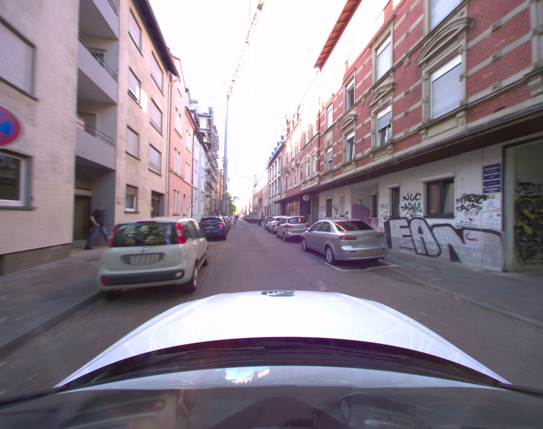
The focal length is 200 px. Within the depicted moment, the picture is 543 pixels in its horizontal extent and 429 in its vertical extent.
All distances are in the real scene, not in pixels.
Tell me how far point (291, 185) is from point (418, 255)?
1968 cm

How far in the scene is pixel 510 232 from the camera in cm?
541

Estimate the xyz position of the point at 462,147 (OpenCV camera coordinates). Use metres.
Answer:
(5.43, -1.88, 5.91)

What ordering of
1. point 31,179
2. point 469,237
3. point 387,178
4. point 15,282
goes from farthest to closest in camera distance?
point 387,178 > point 469,237 > point 31,179 > point 15,282

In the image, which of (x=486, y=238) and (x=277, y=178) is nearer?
(x=486, y=238)

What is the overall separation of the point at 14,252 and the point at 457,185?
12.2 m

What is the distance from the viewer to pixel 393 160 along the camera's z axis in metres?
7.50

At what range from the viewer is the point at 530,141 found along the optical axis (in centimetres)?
488

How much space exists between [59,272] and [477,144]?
11.4 meters

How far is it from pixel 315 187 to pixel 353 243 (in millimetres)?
12210

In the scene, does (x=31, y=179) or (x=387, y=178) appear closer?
(x=31, y=179)

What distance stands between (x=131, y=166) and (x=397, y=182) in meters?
12.5

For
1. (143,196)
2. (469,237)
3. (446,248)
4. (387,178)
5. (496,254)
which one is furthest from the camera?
(143,196)

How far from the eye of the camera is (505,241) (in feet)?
17.7

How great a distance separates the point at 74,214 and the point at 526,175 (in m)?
13.5

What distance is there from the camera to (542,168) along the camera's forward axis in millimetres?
5739

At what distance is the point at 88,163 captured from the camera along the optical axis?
7452mm

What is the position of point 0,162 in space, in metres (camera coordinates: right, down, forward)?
(-7.94, -1.45, 5.88)

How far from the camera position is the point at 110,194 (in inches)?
341

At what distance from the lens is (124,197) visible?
30.9 ft

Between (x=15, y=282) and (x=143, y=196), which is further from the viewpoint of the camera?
(x=143, y=196)

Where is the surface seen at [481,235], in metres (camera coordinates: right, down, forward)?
(5.93, 0.64, 5.86)

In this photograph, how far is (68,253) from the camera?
6.29 metres
